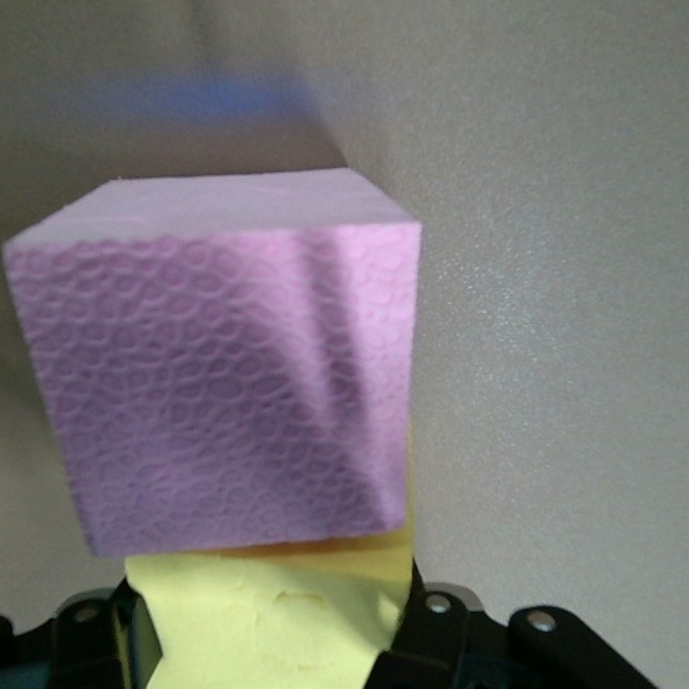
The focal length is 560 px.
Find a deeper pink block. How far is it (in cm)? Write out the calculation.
Pixel: (217, 323)
Endpoints: (36, 374), (411, 345)
Apparent size = sqrt((411 - 36)^2 + (374 - 345)^2) = 376 px
True size ≈ 5.9 cm
Depth = focal length * true size / apparent size = 560 * 5.9 / 376 = 8.8 cm
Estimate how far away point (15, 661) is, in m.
0.104
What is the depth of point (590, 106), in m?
0.132
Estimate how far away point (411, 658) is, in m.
0.090
